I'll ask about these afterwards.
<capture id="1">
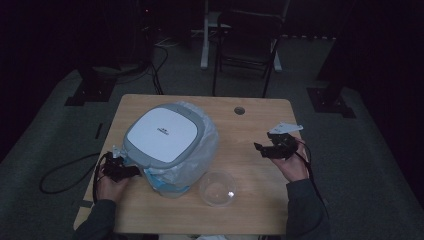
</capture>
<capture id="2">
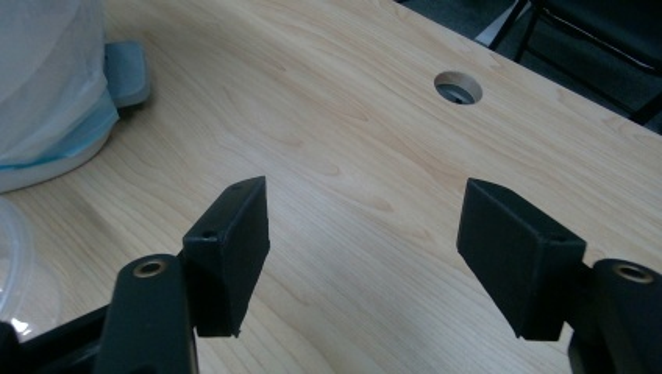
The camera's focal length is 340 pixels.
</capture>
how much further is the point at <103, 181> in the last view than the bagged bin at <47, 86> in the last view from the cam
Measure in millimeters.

55mm

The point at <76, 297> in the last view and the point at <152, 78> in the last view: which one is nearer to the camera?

the point at <76, 297> in the last view

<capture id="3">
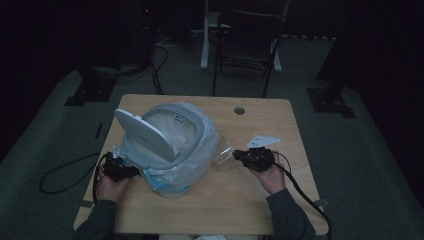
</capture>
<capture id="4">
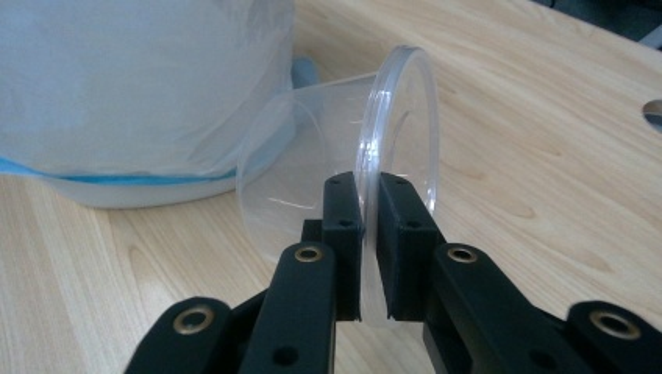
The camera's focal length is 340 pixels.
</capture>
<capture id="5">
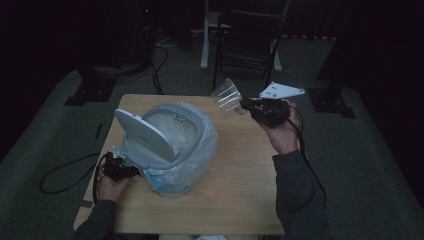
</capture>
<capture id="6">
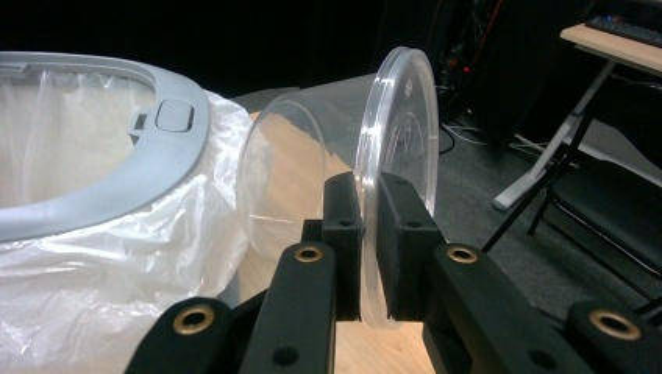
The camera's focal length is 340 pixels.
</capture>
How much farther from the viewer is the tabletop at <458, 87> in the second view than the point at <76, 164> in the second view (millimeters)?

106mm

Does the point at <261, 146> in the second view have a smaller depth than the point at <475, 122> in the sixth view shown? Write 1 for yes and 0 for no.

1

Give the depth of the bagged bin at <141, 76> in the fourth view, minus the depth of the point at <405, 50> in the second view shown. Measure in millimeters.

-255mm

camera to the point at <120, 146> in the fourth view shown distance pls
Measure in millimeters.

143mm

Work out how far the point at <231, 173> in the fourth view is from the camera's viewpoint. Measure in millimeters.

225mm

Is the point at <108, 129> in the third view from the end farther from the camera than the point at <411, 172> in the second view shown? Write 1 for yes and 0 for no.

0

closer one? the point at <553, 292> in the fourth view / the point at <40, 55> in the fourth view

the point at <40, 55> in the fourth view

